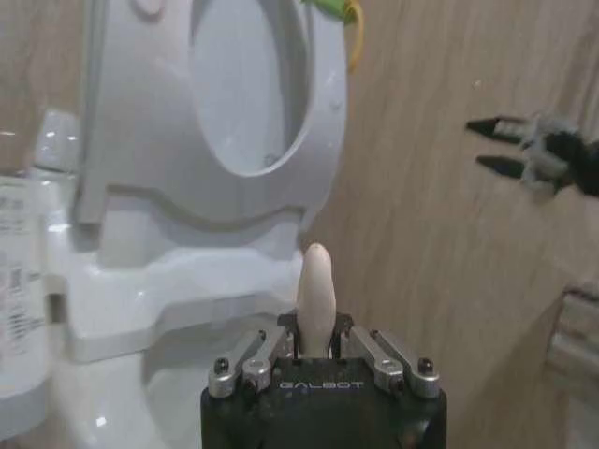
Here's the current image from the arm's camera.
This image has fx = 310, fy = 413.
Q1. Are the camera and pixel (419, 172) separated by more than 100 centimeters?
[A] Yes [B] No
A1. B

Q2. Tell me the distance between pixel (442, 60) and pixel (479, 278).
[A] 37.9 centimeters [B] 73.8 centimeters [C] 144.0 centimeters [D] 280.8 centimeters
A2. A

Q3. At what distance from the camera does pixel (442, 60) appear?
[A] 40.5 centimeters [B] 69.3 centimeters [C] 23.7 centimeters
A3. B

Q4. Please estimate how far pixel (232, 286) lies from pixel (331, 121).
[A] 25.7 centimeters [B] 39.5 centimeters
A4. A

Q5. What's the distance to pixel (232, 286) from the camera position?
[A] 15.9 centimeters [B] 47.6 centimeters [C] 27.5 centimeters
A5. B

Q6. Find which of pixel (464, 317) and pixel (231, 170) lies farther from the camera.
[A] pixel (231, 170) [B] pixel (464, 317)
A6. B

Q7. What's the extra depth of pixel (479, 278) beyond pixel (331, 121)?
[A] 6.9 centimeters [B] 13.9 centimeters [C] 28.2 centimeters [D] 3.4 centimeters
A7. B

